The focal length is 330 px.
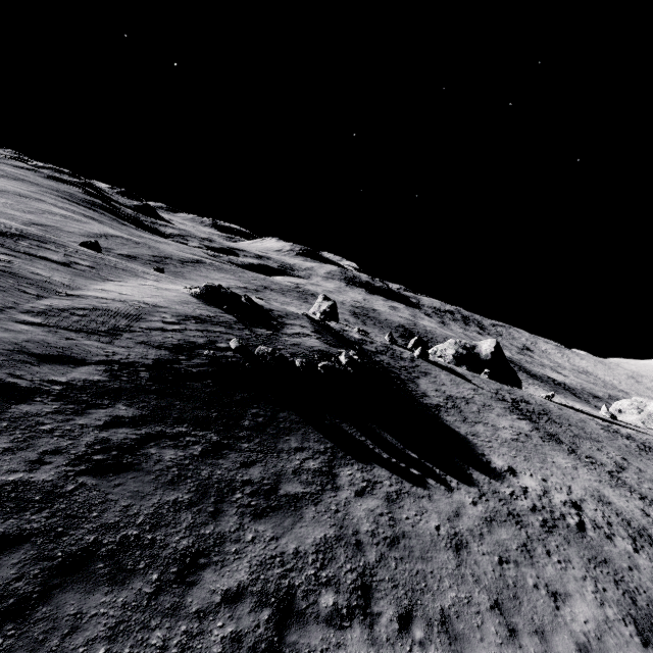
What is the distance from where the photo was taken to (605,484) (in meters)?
21.1

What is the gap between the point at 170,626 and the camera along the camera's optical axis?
568 cm

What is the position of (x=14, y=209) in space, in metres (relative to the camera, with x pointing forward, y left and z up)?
(66.56, 63.55, 23.82)

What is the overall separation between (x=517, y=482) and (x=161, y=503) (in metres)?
17.1

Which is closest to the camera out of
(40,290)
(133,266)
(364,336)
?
(40,290)

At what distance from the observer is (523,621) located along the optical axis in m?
8.80

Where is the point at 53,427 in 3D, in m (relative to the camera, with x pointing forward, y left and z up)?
(8.48, 7.09, -2.61)

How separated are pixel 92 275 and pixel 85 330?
8.26 meters

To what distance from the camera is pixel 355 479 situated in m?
12.3

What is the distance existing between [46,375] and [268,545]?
8.65 m

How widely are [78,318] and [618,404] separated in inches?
3717

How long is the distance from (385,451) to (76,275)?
19.8m

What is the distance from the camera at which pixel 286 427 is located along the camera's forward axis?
1352 centimetres

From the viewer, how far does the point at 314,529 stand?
9.20 metres

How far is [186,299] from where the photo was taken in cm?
2170

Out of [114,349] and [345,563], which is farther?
[114,349]

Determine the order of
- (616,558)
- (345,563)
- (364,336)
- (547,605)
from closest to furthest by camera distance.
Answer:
(345,563) → (547,605) → (616,558) → (364,336)

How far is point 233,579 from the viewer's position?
6.96 meters

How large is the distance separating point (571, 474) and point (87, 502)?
25.4 m

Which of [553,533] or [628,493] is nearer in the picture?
[553,533]

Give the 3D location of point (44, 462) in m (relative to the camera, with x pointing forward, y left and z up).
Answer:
(7.37, 6.37, -3.07)

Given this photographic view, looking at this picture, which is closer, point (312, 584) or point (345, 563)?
point (312, 584)

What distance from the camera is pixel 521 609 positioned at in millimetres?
9172
